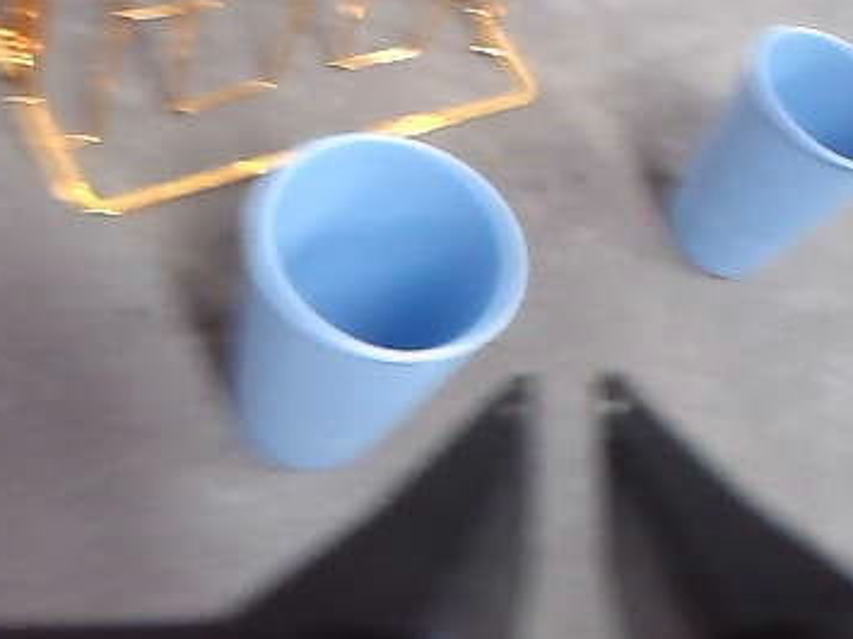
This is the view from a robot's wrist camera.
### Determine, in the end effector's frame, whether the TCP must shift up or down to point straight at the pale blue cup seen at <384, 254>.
In the gripper's frame, the vertical direction toward the pale blue cup seen at <384, 254> is down.

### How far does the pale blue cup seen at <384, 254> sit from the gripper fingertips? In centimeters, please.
The fingertips are 26.3 centimeters from the pale blue cup seen at <384, 254>.

